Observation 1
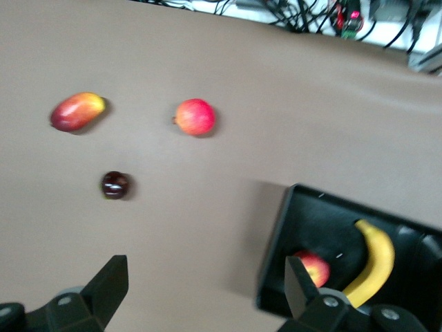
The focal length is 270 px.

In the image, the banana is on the right.
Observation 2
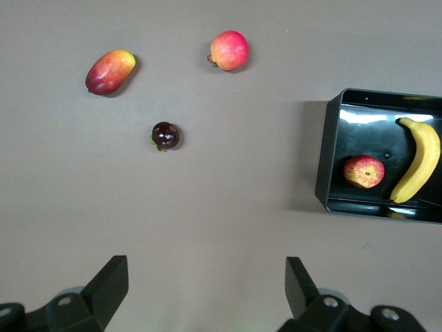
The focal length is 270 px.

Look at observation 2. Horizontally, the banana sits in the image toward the right.
